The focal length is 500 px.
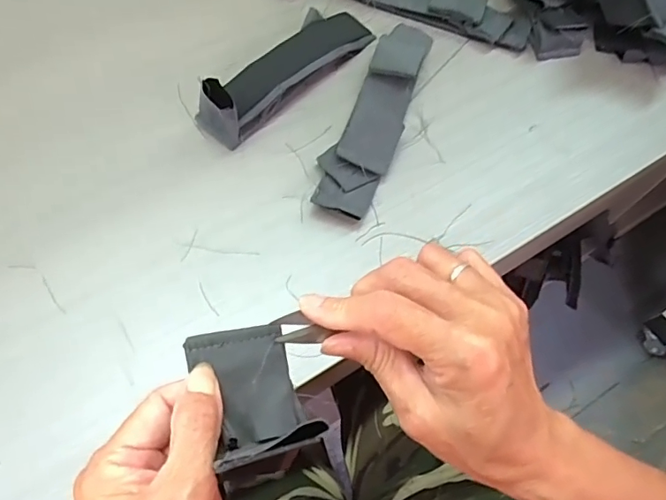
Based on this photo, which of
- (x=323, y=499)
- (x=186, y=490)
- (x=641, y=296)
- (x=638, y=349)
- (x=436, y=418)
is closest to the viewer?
(x=186, y=490)

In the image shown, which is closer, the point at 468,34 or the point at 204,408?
the point at 204,408

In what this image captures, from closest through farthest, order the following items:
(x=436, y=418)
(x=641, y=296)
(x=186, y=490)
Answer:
(x=186, y=490)
(x=436, y=418)
(x=641, y=296)

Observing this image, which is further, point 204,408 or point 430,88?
point 430,88

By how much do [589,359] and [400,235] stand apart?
832mm

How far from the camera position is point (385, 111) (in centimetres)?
42.7

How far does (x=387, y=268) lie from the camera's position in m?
0.228

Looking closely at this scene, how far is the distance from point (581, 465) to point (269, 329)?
0.532 ft

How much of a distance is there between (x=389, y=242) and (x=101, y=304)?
8.95 inches

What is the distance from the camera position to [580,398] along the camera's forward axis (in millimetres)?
1025

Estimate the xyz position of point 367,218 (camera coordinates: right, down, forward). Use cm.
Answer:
(2.9, -2.6, 41.3)

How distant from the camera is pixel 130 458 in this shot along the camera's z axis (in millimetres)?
208

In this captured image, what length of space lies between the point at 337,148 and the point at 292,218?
0.070 m

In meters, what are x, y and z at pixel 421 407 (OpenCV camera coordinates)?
(0.039, 0.070, 0.219)

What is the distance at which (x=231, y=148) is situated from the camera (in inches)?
17.03

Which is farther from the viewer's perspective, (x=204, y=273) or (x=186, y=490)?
(x=204, y=273)

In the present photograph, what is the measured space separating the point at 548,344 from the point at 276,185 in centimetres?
83.6

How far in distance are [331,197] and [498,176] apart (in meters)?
0.150

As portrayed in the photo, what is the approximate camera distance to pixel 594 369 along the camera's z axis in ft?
3.385

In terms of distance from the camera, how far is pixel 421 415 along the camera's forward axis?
0.218 metres

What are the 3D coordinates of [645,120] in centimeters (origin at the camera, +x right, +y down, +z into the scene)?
(29.7, -12.3, 47.0)

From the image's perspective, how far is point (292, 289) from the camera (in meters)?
0.384

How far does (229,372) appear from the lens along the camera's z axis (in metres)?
0.230
